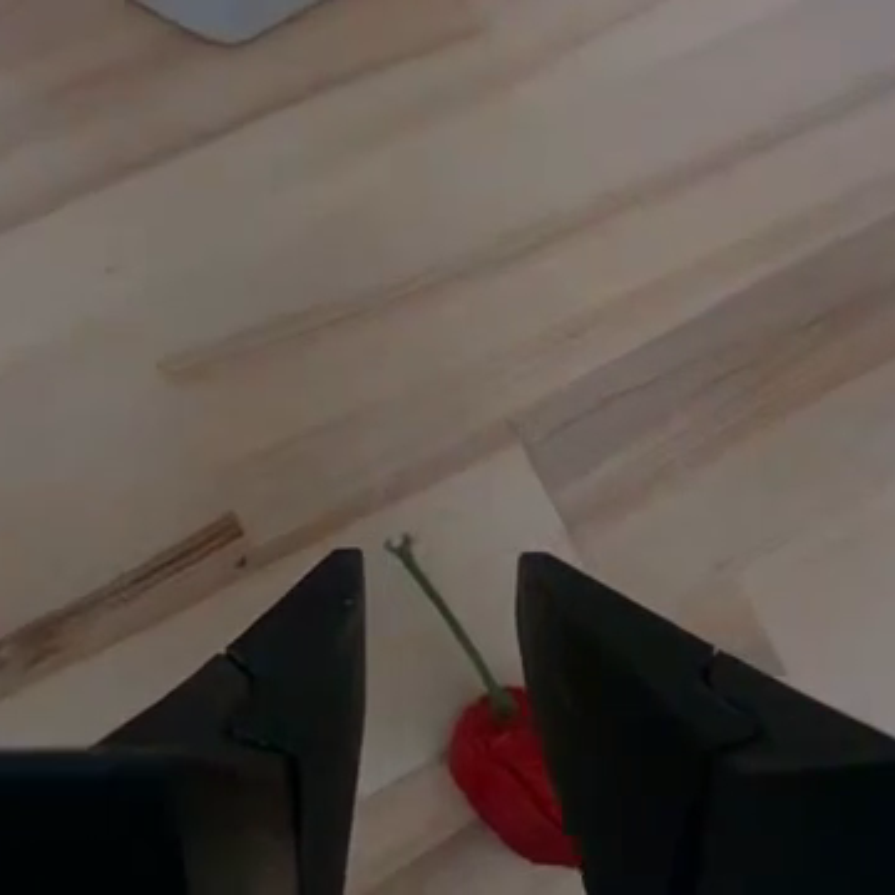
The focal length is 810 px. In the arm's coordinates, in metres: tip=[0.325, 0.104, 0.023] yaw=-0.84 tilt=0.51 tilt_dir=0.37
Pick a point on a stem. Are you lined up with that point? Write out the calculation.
Stem: pixel (436, 620)
Going straight down, the gripper lands at: (392, 588)
Offset right in the picture ~ 0.007 m
Offset up in the picture ~ -0.005 m
Picture right, in the arm's axes = (cos(yaw), sin(yaw)) = (cos(-0.84), sin(-0.84)) = (0.667, -0.745)
Picture up, in the arm's axes = (-sin(yaw), cos(yaw)) = (0.745, 0.667)
Move = offset right * picture right + offset up * picture up = 0.007 * (0.667, -0.745) + (-0.005) * (0.745, 0.667) = (0.001, -0.009) m
New position = tip + move = (0.325, 0.104) + (0.001, -0.009) = (0.326, 0.095) m
Length of the move = sqrt(0.001**2 + (-0.009)**2) = 0.009 m
Lined up (within 0.02 m)? 0.009 < 0.02, so yes
